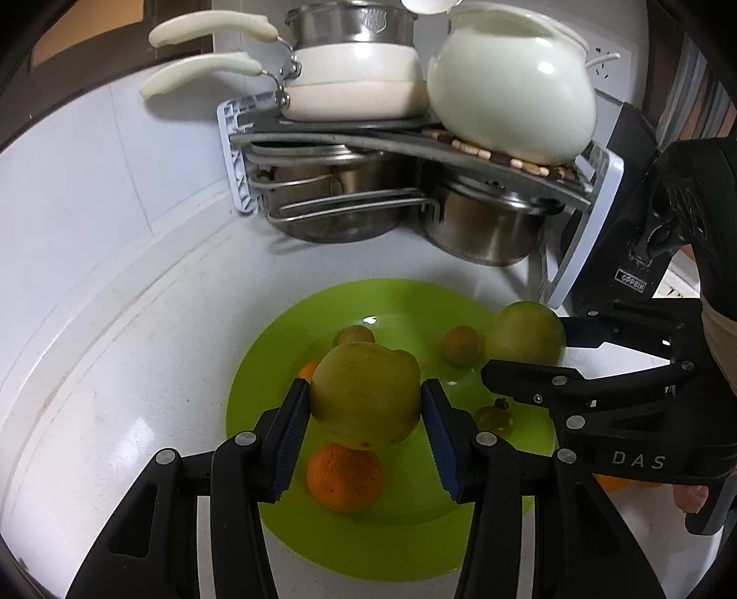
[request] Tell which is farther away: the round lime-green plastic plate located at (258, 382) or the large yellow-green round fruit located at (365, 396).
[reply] That would be the round lime-green plastic plate.
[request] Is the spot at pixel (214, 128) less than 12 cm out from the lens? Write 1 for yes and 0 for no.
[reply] 0
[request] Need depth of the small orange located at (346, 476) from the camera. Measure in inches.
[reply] Maybe 5 in.
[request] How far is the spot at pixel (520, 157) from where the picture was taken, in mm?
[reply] It's 171 mm away.
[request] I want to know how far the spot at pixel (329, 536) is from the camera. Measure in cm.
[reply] Estimated at 12 cm.
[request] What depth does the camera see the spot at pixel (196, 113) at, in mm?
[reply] It's roughly 230 mm from the lens.
